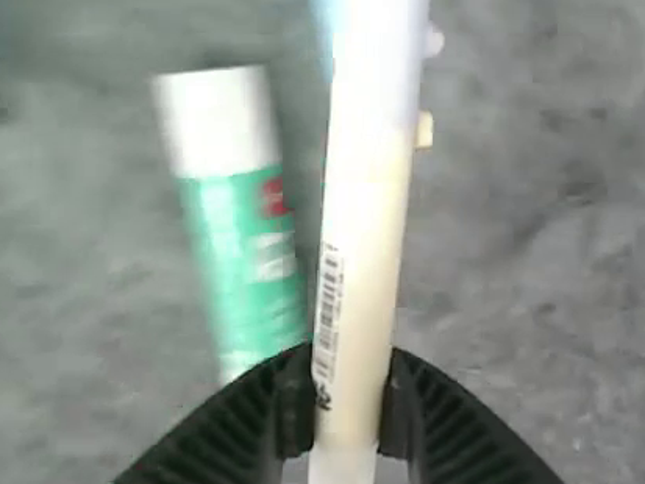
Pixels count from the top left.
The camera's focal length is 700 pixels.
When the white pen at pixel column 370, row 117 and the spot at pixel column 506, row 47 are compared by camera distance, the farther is the spot at pixel column 506, row 47.
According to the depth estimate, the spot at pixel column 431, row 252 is 7 inches from the camera.
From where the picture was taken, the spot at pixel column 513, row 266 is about 7 inches away.
